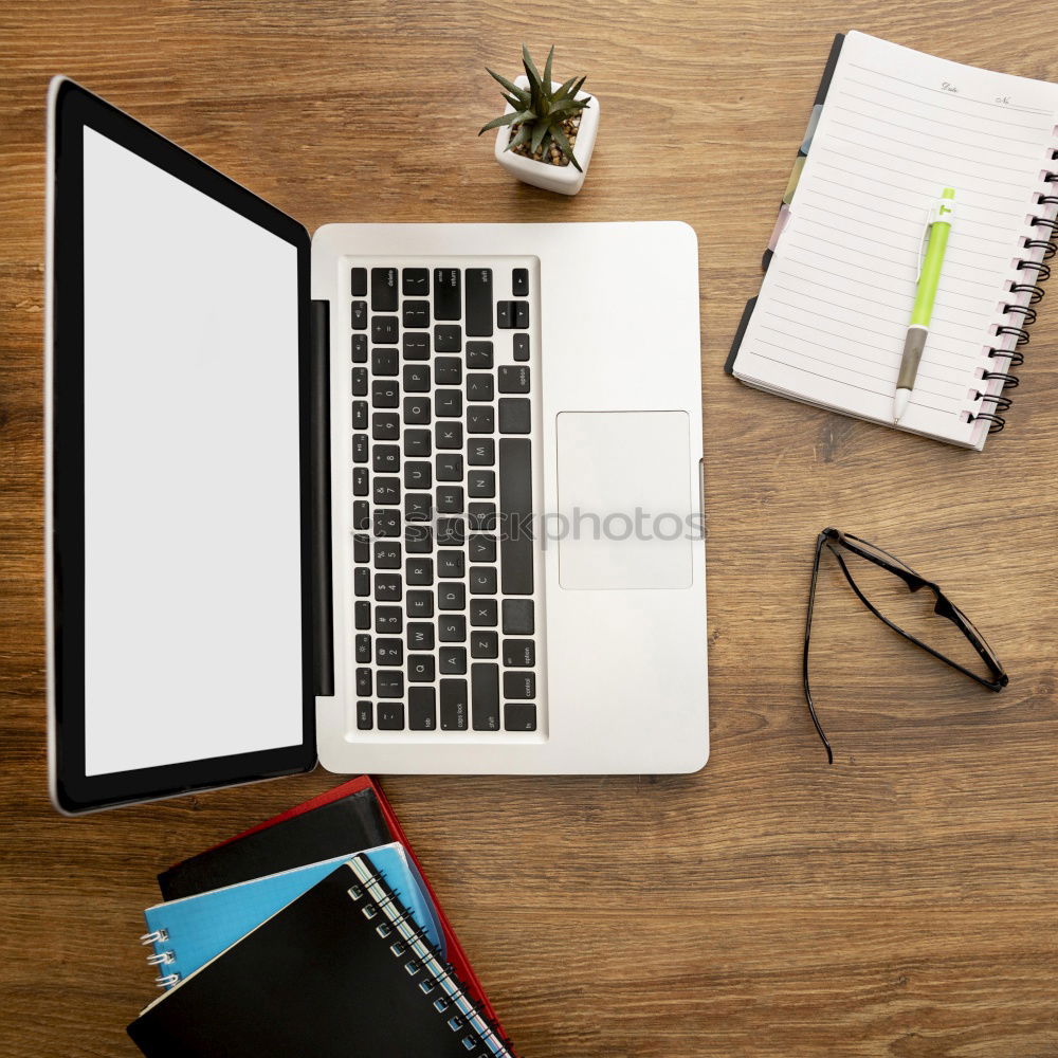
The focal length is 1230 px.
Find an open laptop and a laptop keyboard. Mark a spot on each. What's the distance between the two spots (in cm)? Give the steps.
Open laptop: at (358, 486), depth ~ 71.8 cm
Laptop keyboard: at (445, 495), depth ~ 71.6 cm
Offset across the image ~ 5.2 cm
Depth offset = 71.8 - 71.6 = 0.2 cm
Total distance = sqrt(offset across the image**2 + depth offset**2) = sqrt(5.2**2 + 0.2**2) = 5.2 cm
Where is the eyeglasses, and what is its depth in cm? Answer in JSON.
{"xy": [912, 584], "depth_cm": 72.5}
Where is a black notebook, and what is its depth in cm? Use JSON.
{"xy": [283, 846], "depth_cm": 72.2}
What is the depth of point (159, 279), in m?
0.60
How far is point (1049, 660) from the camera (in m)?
0.73
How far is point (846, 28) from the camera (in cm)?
73.9
